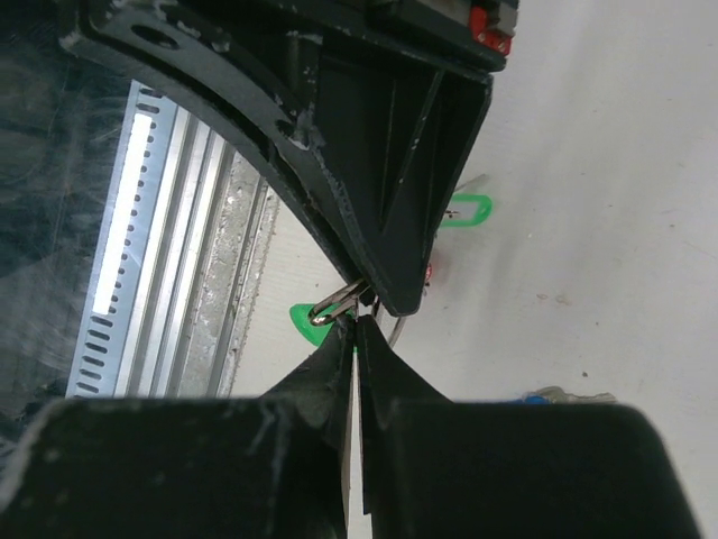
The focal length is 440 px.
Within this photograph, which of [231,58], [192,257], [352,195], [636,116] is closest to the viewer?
[231,58]

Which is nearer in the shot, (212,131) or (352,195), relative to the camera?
(352,195)

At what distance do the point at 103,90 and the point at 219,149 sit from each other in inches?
3.80

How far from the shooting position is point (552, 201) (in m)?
0.28

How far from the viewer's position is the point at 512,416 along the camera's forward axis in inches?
1.34

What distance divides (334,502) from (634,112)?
306mm

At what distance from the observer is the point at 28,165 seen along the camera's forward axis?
323 mm

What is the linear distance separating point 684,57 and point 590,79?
56 millimetres

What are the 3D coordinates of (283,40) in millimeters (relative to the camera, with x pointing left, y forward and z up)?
(16, 90, 48)

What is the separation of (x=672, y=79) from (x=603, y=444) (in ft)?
1.07

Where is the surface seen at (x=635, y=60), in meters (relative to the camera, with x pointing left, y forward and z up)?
(-0.173, 0.272, 0.134)

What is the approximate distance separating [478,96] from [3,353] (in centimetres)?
39.7

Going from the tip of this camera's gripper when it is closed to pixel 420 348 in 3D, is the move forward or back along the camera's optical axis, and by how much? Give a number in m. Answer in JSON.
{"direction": "forward", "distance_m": 0.153}

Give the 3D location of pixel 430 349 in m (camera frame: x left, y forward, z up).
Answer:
(-0.048, 0.302, -0.053)

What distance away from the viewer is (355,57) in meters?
0.10

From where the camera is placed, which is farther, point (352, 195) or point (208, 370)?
point (208, 370)

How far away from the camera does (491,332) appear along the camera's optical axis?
296 millimetres

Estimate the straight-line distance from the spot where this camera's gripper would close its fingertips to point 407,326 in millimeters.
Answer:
158

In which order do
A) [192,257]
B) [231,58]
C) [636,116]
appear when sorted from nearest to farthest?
[231,58]
[636,116]
[192,257]

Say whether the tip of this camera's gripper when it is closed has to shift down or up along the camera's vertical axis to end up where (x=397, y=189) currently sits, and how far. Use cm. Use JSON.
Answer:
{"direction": "up", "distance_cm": 4.2}

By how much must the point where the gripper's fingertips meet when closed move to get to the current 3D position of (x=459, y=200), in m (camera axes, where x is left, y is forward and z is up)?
(-0.067, 0.141, 0.066)

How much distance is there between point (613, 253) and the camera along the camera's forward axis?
0.28 meters

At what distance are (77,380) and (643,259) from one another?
1.370ft

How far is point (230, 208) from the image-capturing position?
12.26 inches

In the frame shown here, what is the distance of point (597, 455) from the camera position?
32 mm

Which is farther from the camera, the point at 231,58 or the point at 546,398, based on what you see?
the point at 546,398

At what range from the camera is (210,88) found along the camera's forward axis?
0.10 meters
